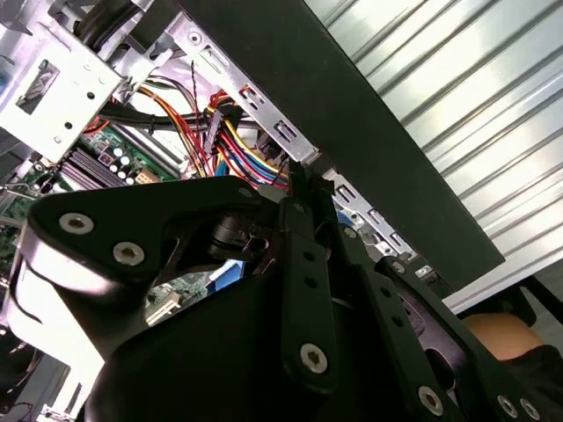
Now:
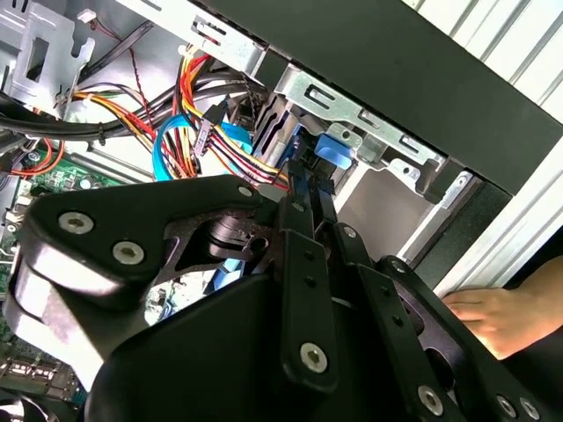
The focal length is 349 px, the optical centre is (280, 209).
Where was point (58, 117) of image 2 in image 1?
[119, 101]
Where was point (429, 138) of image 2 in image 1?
[410, 240]
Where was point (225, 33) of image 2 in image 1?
[296, 136]
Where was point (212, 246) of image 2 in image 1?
moved
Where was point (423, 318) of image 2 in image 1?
on the gripper
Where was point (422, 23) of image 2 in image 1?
[432, 170]
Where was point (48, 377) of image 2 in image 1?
hidden
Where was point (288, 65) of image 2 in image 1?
[332, 167]
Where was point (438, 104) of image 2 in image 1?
[424, 221]
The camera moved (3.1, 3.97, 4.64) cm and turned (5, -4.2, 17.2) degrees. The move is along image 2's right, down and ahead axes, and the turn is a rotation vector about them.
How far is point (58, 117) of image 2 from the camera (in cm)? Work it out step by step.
In image 1: (119, 101)
Lens distortion: small
Without the rotation = (119, 101) rotated by (-5, 4.2, -17.2) degrees = (132, 182)
Parallax in x = 132 − 58 = 74 px
Pixels from centre = 132 − 280 = -148 px
Depth = (focal length × move right − pixels from centre × move ahead) ÷ parallax = (349 × 3.1 − (-148) × 4.64) ÷ 74 = (1081.9 − (-686.72)) ÷ 74 = 1768.62 ÷ 74 = 23.9 cm
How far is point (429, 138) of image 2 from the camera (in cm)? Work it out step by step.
In image 1: (410, 240)
Lens distortion: small
Without the rotation = (410, 240) rotated by (-5, 4.2, -17.2) degrees = (449, 227)
Parallax in y = 227 − 138 = 89 px
Pixels from centre = 227 − 209 = 18 px
Depth = (focal length × move down − pixels from centre × move ahead) ÷ parallax = (349 × 3.97 − 18 × 4.64) ÷ 89 = (1385.53 − 83.52) ÷ 89 = 1302.01 ÷ 89 = 14.6 cm
